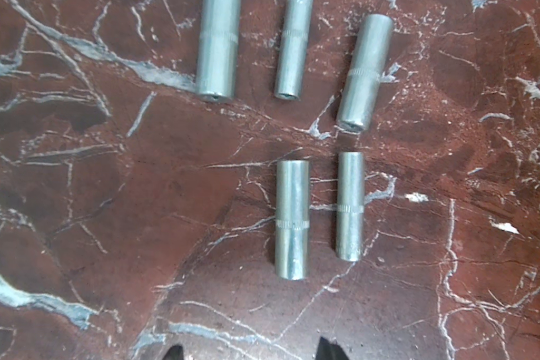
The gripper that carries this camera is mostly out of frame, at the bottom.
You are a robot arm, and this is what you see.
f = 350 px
1. Left of the end effector or right of it, where's the short socket @ (x=220, y=11)?
left
2. What advance is still needed to bring the fingertips level with the short socket @ (x=220, y=11)?
3.8 in
3. in the cam frame, jaws up or down toward the short socket @ (x=220, y=11)
up
